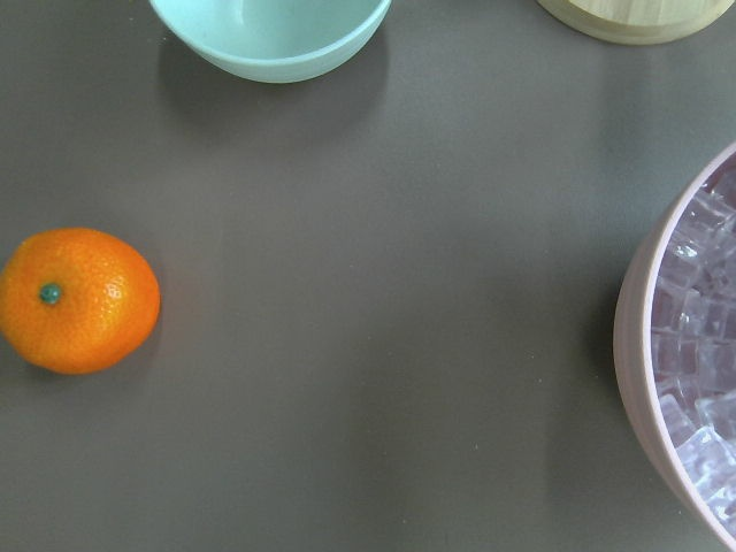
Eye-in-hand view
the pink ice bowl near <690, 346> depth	0.262 metres
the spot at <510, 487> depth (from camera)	0.282 metres
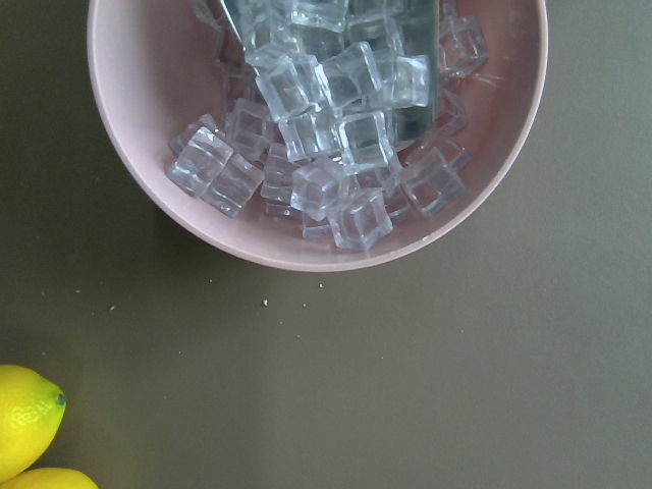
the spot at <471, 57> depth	0.248 metres
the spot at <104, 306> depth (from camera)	0.306 metres
